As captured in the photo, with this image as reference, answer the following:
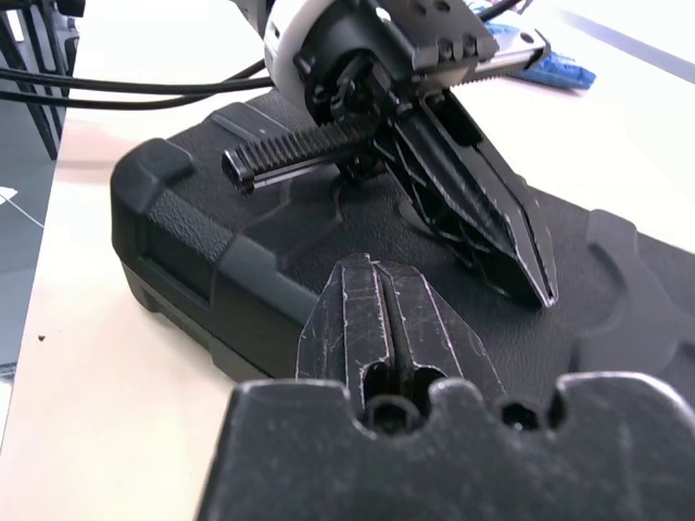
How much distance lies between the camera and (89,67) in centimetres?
30.7

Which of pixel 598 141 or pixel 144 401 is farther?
pixel 598 141

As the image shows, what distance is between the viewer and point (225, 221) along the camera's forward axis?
0.132m

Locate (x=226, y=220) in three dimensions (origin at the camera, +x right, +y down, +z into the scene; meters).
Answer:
(-0.036, -0.012, 0.132)

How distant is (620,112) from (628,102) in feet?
0.168

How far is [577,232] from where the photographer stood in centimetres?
16.4

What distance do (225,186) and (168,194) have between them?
1.8 cm

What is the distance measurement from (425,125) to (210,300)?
8.7 centimetres

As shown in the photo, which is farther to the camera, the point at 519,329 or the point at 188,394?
the point at 188,394

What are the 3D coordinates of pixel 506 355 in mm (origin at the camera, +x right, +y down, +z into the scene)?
(44, 26, 115)

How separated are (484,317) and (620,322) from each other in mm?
42

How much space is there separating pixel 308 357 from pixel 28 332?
5.53 inches

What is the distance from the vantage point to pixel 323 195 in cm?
14.9

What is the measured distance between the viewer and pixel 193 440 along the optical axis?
0.138 meters

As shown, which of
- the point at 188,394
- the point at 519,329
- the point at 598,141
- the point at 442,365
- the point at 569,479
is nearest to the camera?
the point at 569,479

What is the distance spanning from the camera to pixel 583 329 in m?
0.123

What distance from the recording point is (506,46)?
143 mm

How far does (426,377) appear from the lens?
0.063 m

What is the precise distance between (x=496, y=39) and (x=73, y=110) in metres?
0.250

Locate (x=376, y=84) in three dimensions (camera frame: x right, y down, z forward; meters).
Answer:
(0.010, -0.053, 0.130)

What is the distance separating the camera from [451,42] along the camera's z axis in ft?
0.392

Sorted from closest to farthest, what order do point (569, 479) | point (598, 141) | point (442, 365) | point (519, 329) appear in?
point (569, 479) < point (442, 365) < point (519, 329) < point (598, 141)

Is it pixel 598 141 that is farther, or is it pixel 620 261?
pixel 598 141
